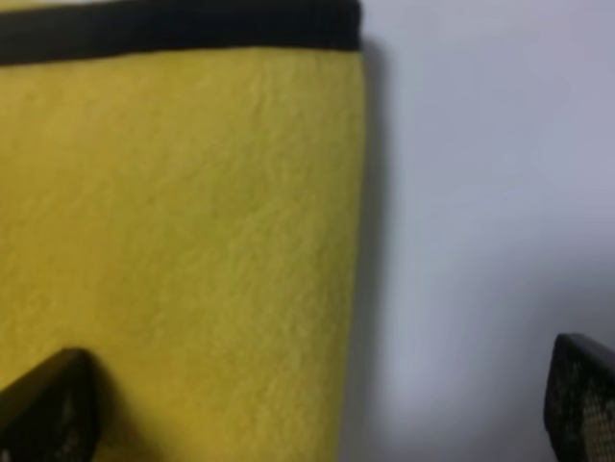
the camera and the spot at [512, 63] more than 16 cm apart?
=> No.
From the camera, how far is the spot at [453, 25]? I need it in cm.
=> ~12.7 cm.
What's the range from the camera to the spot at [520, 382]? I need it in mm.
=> ~150 mm.
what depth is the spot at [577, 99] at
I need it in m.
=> ~0.132 m.
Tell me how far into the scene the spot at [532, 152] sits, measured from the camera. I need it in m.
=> ~0.135 m.
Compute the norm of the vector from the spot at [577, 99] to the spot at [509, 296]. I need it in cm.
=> ~4.8 cm.
